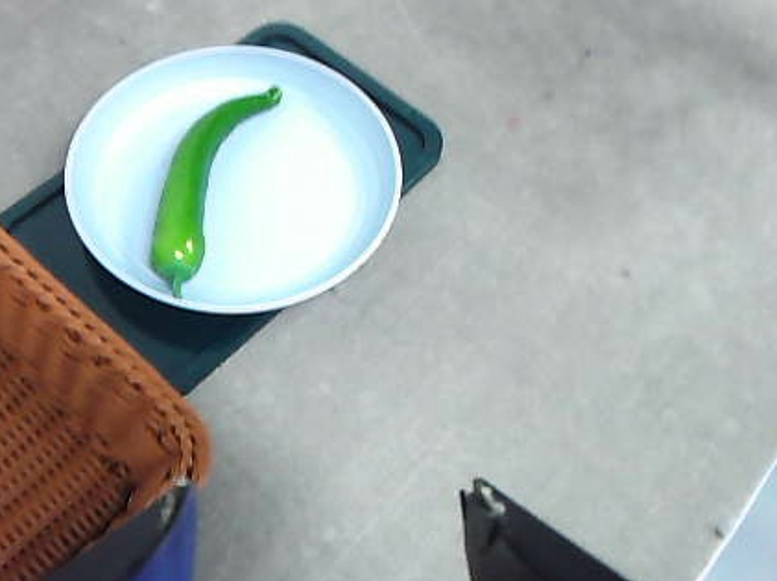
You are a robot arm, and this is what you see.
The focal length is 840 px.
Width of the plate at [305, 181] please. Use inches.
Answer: 8.0 in
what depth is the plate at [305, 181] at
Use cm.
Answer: 53.3 cm
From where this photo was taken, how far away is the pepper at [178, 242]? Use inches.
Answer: 18.8 in
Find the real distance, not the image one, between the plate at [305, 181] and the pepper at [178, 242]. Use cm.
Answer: 10.1 cm
